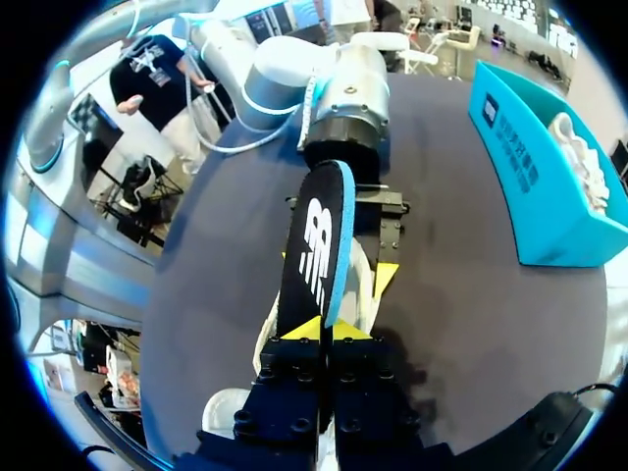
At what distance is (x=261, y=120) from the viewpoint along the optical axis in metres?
0.28

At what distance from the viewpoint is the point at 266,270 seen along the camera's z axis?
10.55 inches

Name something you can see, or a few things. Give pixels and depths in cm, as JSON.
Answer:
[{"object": "insole", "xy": [316, 246], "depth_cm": 11.7}]

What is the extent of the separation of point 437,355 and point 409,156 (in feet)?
0.95

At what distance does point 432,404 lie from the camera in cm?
15.3

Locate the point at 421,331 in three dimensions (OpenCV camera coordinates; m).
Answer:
(0.103, 0.099, 0.195)

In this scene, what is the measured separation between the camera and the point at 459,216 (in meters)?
0.24

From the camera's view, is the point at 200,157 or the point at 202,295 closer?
the point at 202,295

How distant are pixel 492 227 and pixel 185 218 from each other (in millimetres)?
548

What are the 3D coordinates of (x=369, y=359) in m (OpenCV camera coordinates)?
(0.018, 0.050, 0.076)

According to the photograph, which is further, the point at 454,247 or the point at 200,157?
the point at 200,157

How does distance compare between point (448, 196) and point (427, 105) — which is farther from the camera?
point (427, 105)

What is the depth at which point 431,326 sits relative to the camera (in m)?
0.20

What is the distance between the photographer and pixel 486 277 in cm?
19.8

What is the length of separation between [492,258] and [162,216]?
2.47 m

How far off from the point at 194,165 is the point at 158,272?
89.4 centimetres

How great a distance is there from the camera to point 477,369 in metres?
0.16

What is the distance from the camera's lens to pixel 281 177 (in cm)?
33.7
